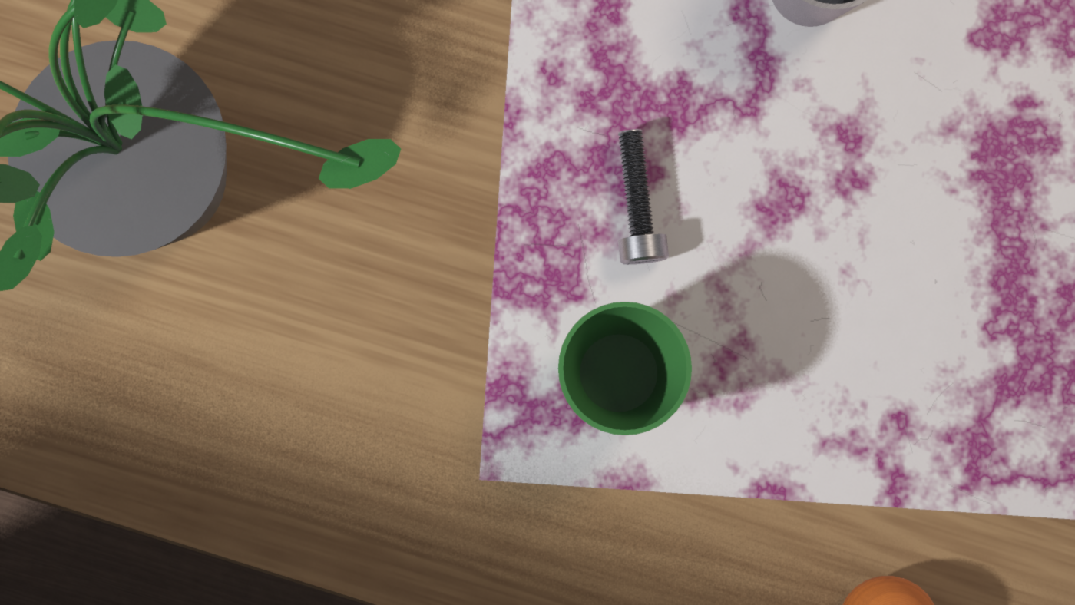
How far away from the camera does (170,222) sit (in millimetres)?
1040

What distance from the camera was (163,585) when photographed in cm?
186.3

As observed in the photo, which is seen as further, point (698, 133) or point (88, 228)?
point (698, 133)

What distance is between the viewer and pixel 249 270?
1.151 m

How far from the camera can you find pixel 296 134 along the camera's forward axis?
115.7 centimetres

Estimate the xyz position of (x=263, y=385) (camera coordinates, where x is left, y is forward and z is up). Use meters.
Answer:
(0.171, 1.146, -0.051)

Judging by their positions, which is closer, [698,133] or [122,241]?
[122,241]

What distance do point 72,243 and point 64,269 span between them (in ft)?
0.383

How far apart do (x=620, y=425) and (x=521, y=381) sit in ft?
0.307

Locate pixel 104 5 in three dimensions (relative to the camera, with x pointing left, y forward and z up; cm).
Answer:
(18.5, 78.5, 12.7)

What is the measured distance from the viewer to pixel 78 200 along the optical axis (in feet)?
3.416

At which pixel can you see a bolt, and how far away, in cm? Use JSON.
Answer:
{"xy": [638, 206], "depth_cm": 113.3}

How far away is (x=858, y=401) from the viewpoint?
3.756 ft

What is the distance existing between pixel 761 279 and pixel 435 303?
8.05 inches

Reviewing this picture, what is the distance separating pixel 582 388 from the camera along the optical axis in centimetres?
113.6

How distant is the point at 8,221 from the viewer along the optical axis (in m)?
1.153

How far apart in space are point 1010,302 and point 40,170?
59.3cm

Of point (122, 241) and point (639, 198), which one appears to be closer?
point (122, 241)
